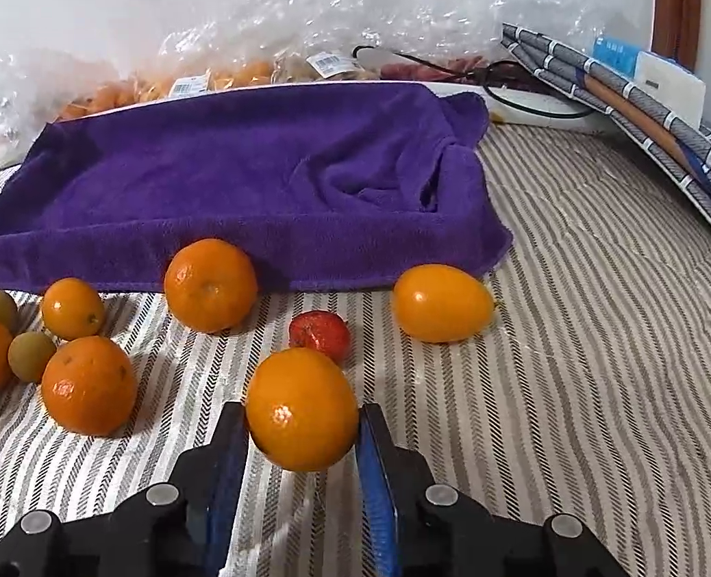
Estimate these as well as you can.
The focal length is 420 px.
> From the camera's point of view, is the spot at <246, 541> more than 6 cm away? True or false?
True.
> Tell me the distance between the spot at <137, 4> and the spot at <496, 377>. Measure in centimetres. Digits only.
56.9
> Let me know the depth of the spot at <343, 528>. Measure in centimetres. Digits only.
11.8
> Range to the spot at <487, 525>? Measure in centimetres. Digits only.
6.9
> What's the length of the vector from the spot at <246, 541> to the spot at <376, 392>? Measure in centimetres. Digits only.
7.2
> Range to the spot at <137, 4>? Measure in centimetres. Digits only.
39.7
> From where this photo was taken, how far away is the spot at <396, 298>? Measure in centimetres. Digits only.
17.1
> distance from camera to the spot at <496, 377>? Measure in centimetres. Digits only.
16.1
